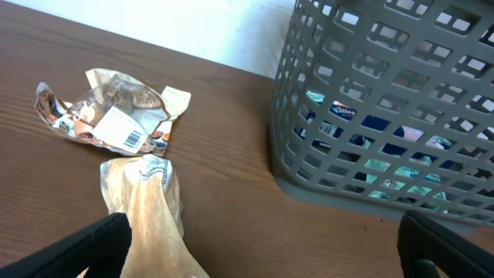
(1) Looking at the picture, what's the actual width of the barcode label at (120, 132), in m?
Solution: Around 0.049 m across.
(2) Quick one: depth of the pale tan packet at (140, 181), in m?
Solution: It's roughly 0.215 m from the lens.
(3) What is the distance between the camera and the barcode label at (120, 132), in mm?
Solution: That's 272 mm.
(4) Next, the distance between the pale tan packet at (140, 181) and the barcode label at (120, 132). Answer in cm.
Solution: The distance is about 8.6 cm.
